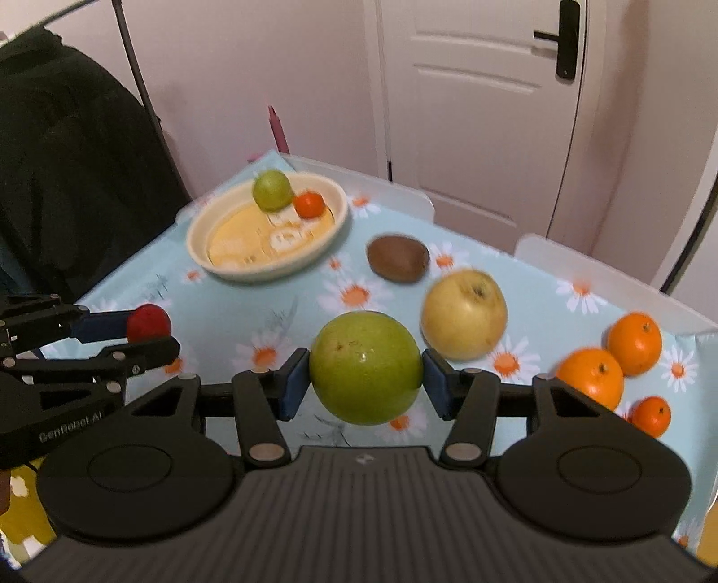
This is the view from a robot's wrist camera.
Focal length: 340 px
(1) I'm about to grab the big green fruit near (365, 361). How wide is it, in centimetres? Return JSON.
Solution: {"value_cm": 4.3}
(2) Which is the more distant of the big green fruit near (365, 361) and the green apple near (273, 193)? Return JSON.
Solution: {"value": "green apple"}
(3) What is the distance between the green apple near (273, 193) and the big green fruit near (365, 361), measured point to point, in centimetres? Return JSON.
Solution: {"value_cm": 34.5}
